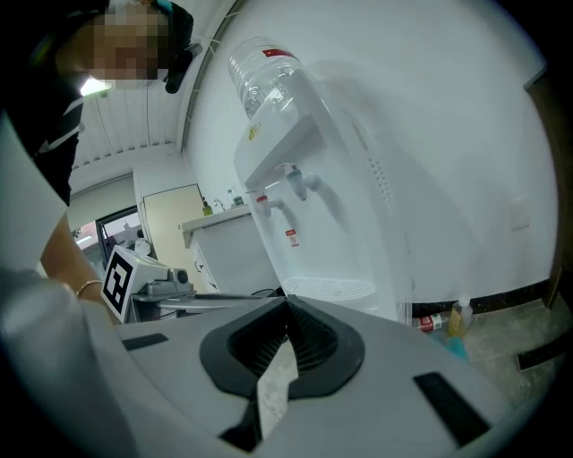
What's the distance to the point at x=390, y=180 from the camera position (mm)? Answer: 368 millimetres
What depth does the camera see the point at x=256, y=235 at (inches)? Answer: 35.0 inches
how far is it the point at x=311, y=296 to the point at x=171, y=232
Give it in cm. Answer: 208.8 centimetres
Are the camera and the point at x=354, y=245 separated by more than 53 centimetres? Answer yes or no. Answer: no
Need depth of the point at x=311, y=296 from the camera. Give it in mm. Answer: 248 millimetres
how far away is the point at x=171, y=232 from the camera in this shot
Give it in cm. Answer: 153.0 centimetres
